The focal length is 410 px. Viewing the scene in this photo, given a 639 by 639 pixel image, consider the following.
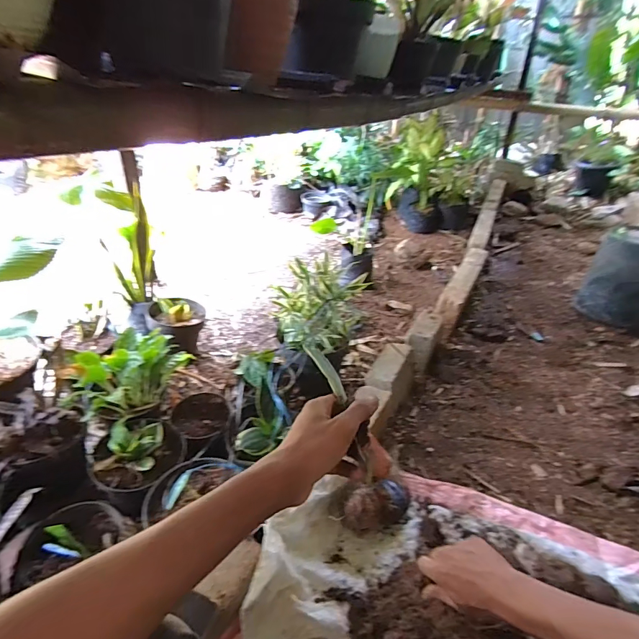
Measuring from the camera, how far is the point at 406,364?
112.8 centimetres

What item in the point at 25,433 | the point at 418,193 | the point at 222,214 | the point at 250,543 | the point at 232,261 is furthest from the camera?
the point at 222,214

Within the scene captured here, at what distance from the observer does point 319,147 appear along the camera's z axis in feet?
8.953

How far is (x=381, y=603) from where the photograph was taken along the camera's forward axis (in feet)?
2.214

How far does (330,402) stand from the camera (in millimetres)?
414

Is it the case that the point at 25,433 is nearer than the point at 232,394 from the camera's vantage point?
Yes

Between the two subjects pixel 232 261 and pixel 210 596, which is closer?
pixel 210 596

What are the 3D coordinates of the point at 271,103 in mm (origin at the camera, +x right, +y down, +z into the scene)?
(-82, -371, 698)

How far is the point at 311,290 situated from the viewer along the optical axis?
1.088 m

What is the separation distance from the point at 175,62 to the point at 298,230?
6.458 feet

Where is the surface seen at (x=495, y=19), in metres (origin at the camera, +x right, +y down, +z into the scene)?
(0.794, -1.356, 1.833)

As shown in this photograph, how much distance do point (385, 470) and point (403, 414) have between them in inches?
10.32

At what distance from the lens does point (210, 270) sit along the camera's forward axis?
2.193 meters

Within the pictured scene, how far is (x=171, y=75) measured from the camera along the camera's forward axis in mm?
504

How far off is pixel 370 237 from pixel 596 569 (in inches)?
73.37

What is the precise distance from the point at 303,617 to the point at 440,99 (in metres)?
1.650

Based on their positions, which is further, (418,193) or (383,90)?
(418,193)

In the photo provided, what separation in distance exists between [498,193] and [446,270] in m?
0.969

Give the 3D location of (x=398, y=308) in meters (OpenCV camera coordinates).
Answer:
(0.319, -0.045, 1.644)

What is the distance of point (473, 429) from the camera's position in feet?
3.638

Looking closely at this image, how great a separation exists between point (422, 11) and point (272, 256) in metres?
1.364

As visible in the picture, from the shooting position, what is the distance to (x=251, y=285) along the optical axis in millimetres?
1766

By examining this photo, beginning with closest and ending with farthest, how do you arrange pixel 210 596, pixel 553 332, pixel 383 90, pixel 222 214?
1. pixel 210 596
2. pixel 383 90
3. pixel 553 332
4. pixel 222 214
